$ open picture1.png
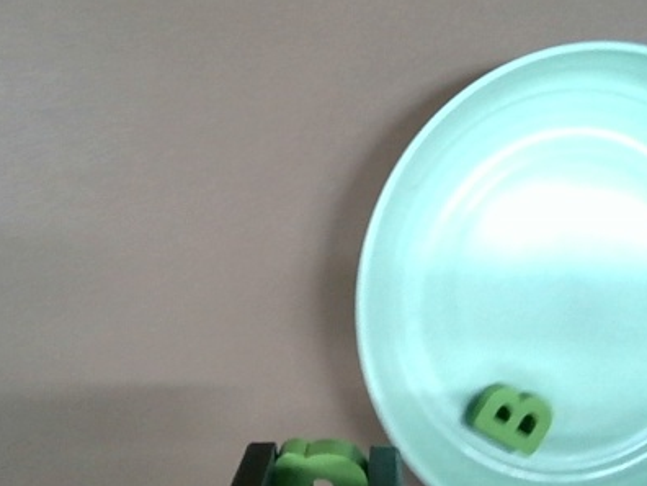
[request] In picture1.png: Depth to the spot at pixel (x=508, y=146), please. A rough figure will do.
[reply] It's about 25 centimetres away.
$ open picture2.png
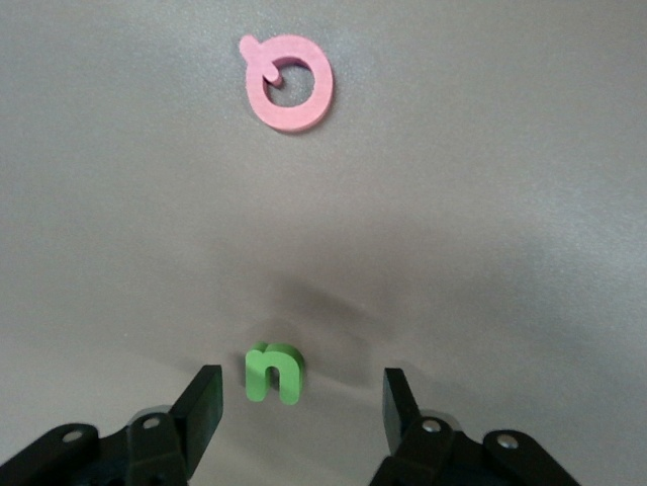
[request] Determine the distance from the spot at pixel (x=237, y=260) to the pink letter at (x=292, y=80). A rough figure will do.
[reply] 7 centimetres or so.
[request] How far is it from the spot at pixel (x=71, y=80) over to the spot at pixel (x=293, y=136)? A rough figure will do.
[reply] 9 centimetres or so.
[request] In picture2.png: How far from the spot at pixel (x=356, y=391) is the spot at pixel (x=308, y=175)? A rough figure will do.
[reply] The distance is about 9 centimetres.
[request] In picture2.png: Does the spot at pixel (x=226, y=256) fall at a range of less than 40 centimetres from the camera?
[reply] Yes.
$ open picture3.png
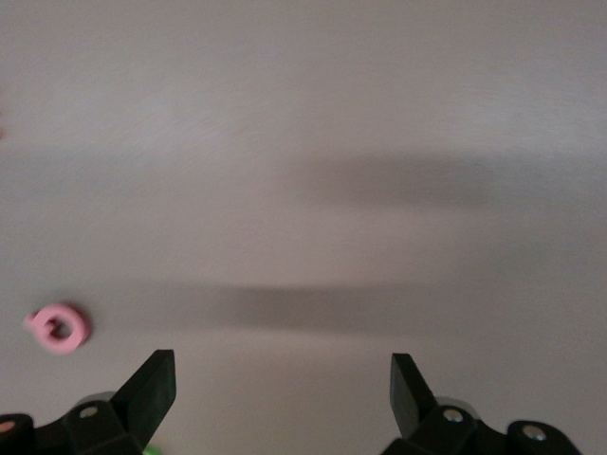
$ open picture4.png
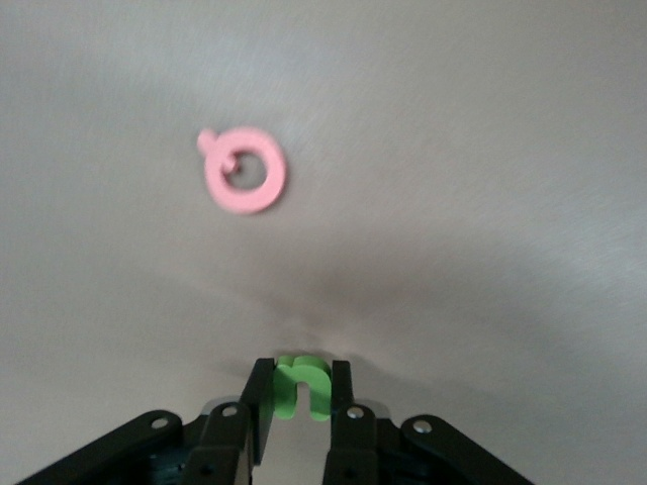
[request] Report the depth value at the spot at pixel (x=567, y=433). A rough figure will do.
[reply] Its depth is about 17 centimetres.
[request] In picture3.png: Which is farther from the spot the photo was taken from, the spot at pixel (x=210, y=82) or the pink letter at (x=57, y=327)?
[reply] The pink letter at (x=57, y=327), by depth.
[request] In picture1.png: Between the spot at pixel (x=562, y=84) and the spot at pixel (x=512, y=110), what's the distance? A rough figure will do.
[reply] approx 2 centimetres
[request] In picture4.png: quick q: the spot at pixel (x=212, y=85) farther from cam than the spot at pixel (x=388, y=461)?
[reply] Yes.
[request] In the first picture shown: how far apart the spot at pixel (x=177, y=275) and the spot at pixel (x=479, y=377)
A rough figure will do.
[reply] About 13 centimetres apart.
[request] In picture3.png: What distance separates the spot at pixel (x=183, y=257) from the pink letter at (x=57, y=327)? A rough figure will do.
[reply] Straight line: 10 centimetres.
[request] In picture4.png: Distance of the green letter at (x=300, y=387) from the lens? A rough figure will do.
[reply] It's roughly 18 centimetres from the lens.
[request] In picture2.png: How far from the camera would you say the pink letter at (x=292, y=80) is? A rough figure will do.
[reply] Its depth is about 15 centimetres.
